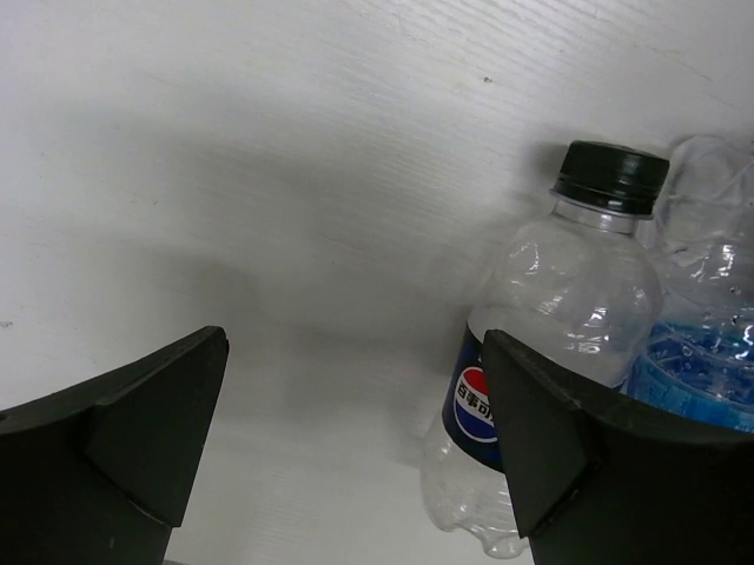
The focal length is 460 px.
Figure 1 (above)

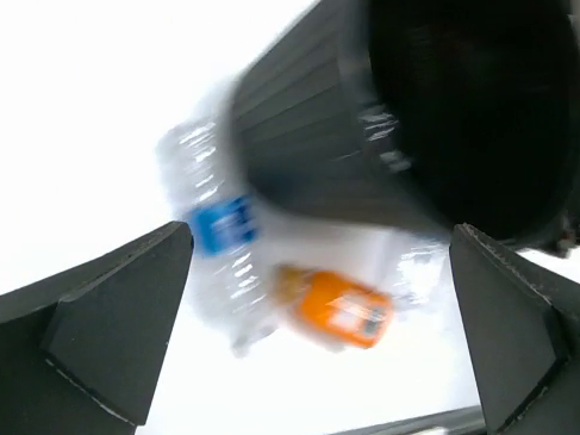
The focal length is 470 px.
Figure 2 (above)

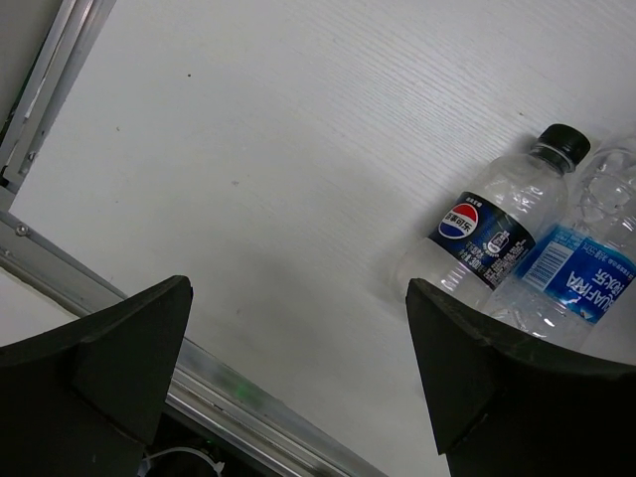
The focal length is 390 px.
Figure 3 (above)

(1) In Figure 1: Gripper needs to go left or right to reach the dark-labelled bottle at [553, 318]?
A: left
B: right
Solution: B
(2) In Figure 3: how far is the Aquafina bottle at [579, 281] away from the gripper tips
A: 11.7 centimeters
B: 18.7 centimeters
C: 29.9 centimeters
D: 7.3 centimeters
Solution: B
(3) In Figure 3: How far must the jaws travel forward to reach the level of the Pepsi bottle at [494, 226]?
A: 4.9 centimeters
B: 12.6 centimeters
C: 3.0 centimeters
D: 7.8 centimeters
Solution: D
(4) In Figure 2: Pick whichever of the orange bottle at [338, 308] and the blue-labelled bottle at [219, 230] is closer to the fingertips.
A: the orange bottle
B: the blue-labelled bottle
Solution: B
